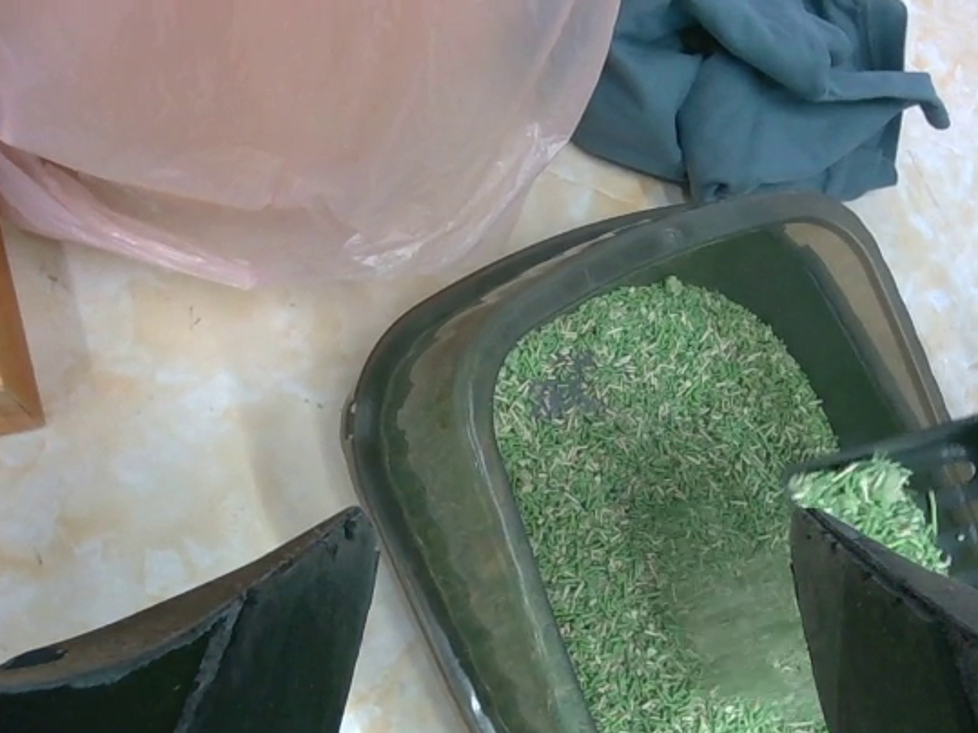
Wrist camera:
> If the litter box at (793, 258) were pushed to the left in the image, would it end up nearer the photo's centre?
Yes.
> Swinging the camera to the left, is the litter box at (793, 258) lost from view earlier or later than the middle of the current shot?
Earlier.
